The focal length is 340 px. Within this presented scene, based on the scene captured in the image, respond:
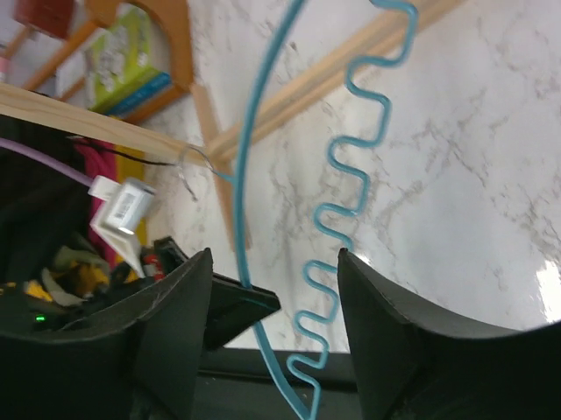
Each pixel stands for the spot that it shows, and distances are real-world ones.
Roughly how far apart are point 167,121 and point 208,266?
51.2 centimetres

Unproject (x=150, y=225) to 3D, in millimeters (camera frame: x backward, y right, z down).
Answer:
(-586, -220, 25)

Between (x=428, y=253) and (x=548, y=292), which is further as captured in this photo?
(x=428, y=253)

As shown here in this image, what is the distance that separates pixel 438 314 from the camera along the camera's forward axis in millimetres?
79

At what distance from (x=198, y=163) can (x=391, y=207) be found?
254 mm

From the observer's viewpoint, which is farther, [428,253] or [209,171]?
[209,171]

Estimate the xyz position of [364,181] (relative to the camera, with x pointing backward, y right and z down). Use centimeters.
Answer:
(-36.6, 9.1, -3.1)

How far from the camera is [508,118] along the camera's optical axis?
0.993ft

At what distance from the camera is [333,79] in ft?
1.286

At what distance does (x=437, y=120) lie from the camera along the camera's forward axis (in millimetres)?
337

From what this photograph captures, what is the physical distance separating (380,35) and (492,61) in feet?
0.352

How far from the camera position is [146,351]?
0.250 feet

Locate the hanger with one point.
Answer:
[338,209]

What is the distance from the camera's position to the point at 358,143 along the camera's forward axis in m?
0.377

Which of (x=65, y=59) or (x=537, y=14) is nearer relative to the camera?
(x=537, y=14)

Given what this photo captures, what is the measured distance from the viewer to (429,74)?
0.346 meters

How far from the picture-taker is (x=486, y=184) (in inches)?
12.09

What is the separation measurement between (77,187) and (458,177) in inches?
17.37
